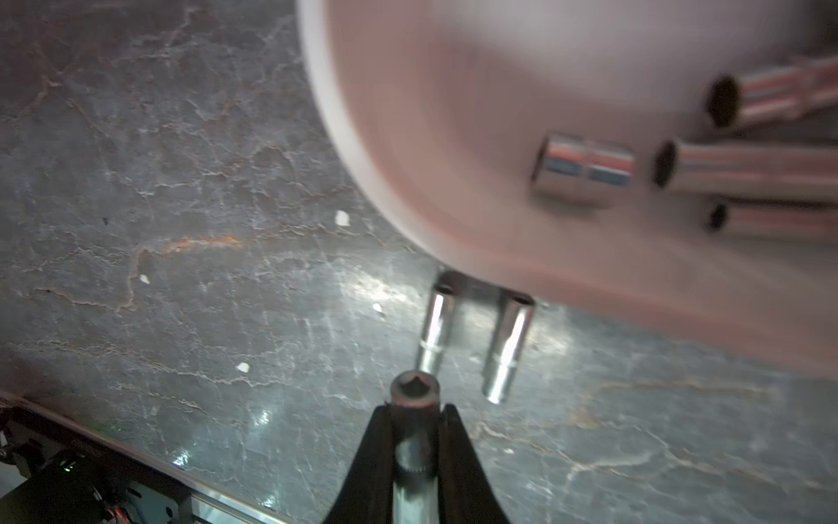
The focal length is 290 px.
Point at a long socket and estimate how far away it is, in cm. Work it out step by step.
Location: (740, 170)
Opposite edges: (745, 198), (748, 142)
Apparent size = sqrt((748 - 745)^2 + (198 - 142)^2) = 56 px
Physical size ≈ 1.5 cm
Distance = focal length * physical size / apparent size = 290 * 1.5 / 56 = 7.8 cm
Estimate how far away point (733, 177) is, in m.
0.086
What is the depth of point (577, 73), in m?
0.099
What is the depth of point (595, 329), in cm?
12.3
